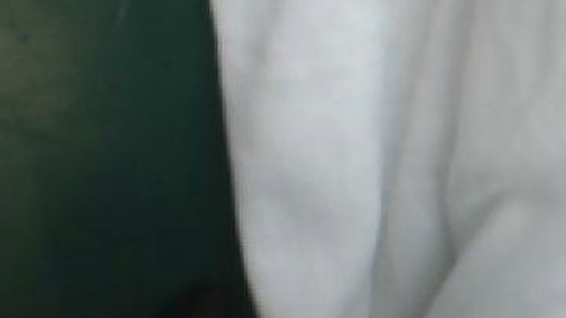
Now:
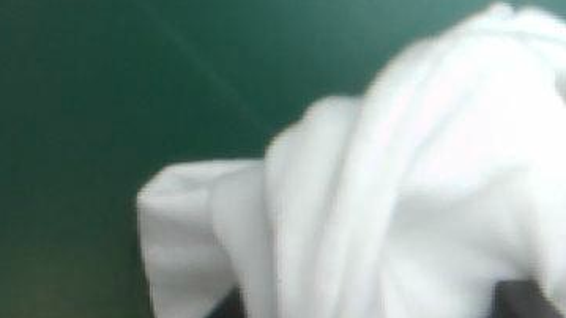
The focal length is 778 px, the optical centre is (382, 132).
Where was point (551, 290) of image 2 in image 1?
moved
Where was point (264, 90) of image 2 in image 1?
out of view
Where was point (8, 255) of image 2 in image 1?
out of view
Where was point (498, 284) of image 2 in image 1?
moved
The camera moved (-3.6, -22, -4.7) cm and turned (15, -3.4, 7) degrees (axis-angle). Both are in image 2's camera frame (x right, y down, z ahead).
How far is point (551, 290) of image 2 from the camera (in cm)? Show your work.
In image 1: it moved, so can't triangulate
Estimated depth ≈ 11.8 cm
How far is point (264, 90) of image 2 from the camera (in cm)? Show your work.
In image 1: out of view, so can't triangulate
Estimated depth ≈ 15.4 cm
